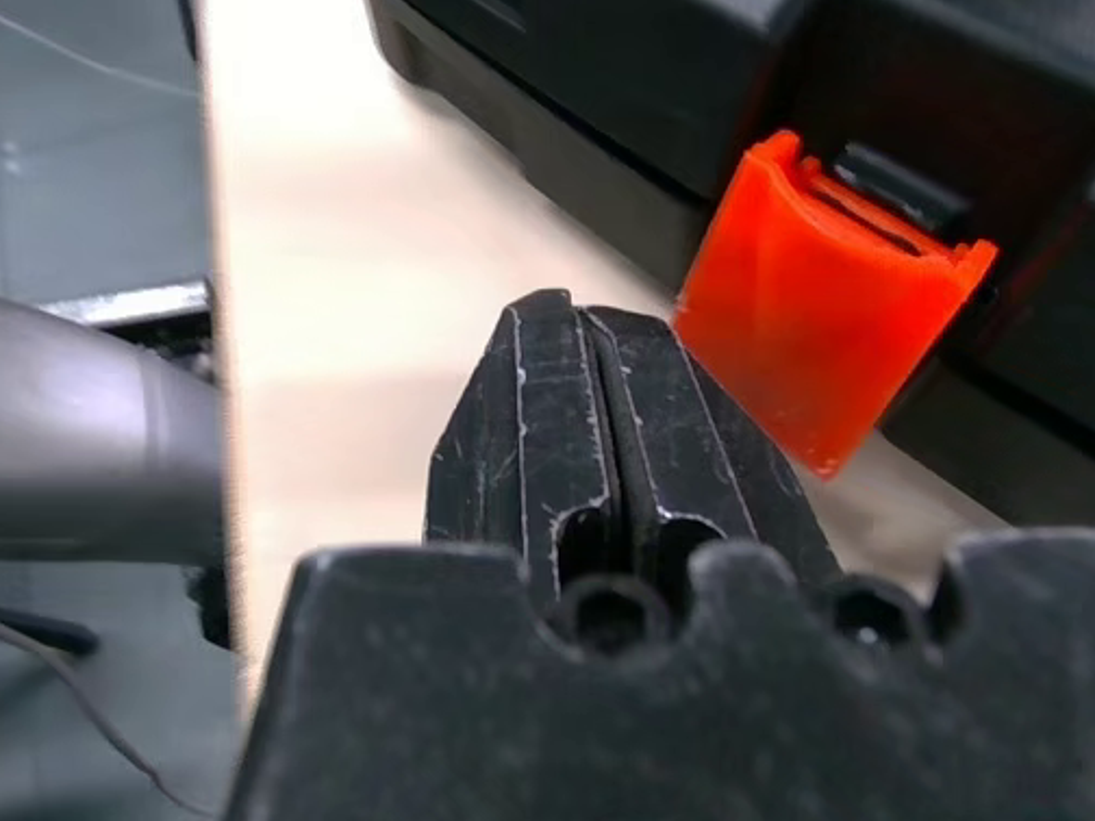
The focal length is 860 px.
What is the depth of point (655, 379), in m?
0.08
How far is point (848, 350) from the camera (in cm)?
9.5
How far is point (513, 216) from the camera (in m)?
0.15
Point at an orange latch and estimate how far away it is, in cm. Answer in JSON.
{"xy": [826, 294], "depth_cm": 9.2}
